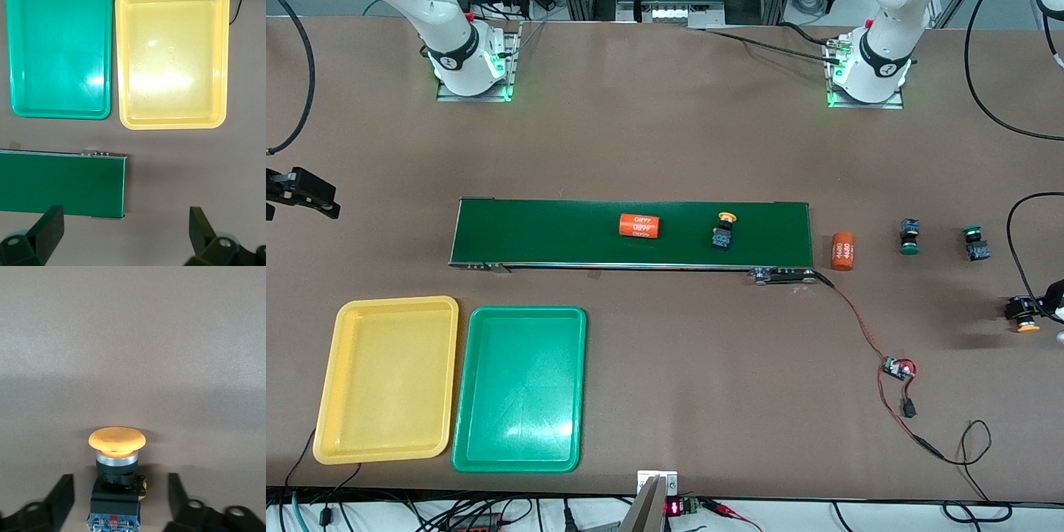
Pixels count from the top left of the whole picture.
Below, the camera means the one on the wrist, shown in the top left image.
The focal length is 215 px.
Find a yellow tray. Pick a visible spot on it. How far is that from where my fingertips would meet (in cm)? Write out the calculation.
Where the fingertips would meet: pixel (128, 211), depth: about 16.4 cm
Yellow tray: pixel (172, 63), depth: about 54.1 cm
Ahead = object depth - fingertip depth = 54.1 - 16.4 = 37.7 cm
Right of the fingertips: about 8.6 cm
Down from the fingertips: about -23.6 cm
Straight-line distance = sqrt(ahead^2 + right^2 + down^2) = sqrt(37.7^2 + 8.6^2 + (-23.6)^2) = 45.3 cm
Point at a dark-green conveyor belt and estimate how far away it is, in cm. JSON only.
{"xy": [47, 183], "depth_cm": 51.9}
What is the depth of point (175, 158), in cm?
57.3
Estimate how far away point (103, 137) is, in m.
0.569
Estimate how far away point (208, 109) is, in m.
0.554
